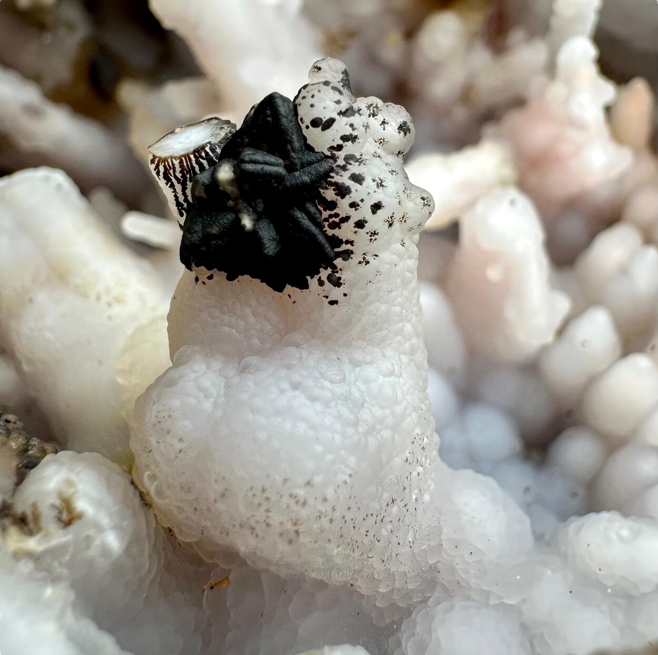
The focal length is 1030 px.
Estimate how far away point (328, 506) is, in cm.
3.1
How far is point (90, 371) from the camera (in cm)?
3.8
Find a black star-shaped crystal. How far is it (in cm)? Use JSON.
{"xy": [261, 203], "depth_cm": 3.0}
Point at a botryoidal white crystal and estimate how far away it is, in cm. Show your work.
Pixel: (321, 396)
Endpoints: (313, 573), (329, 60)
Size in pixels = sqrt((329 - 313)^2 + (573 - 60)^2) = 513 px
True size: about 1.6 cm
Distance = focal length * true size / size in pixels = 1030 * 1.6 / 513 = 3.2 cm
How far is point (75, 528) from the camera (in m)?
0.03
